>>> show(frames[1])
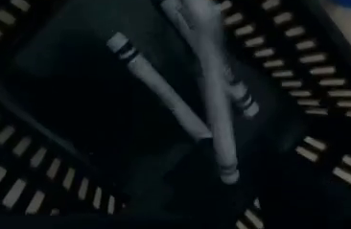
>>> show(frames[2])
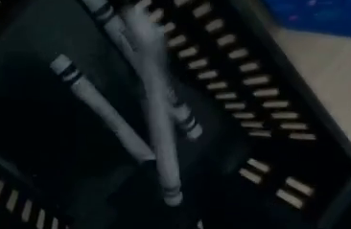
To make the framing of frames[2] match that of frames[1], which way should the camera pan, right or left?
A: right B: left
B

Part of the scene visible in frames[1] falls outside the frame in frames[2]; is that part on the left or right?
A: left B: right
A

